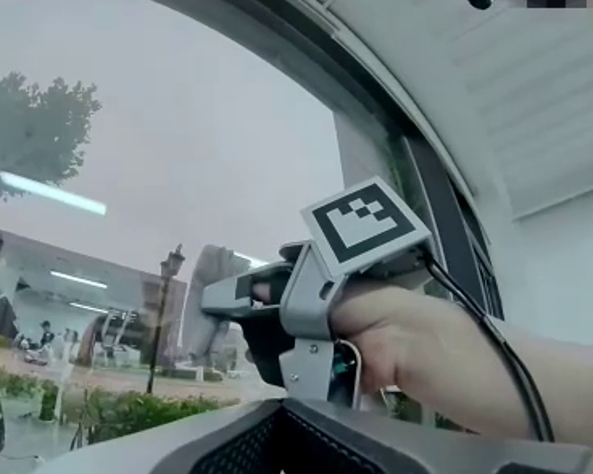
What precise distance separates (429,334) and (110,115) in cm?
71.7

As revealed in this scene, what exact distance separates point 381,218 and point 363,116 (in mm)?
1334

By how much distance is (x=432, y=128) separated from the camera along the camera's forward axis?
1364 mm

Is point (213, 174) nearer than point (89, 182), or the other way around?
point (89, 182)

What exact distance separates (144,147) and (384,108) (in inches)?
49.80

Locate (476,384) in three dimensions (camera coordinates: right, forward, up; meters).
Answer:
(0.112, 0.113, -0.083)

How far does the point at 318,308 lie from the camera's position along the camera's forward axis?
0.447 ft

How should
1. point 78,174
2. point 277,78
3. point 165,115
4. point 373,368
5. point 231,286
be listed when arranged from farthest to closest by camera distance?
point 277,78
point 165,115
point 78,174
point 231,286
point 373,368

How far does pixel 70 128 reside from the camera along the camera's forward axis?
1.372 feet

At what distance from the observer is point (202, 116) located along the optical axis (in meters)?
0.630

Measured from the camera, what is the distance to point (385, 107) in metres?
1.300

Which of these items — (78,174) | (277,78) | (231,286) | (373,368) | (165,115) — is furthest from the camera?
(277,78)

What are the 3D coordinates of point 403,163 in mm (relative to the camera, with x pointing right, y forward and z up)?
(583, 1306, 412)

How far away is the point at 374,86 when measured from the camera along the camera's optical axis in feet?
3.930

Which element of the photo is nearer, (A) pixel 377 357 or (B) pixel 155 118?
(A) pixel 377 357

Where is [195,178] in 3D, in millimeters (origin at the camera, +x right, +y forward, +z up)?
(-242, 572, 150)

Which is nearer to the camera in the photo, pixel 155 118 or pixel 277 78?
pixel 155 118

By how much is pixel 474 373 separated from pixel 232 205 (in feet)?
1.930

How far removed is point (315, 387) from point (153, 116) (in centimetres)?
67.9

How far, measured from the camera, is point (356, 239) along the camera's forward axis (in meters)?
0.152

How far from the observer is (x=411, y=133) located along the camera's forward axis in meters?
1.349

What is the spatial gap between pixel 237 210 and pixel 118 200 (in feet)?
0.923

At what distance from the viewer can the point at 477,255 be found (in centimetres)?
118.7
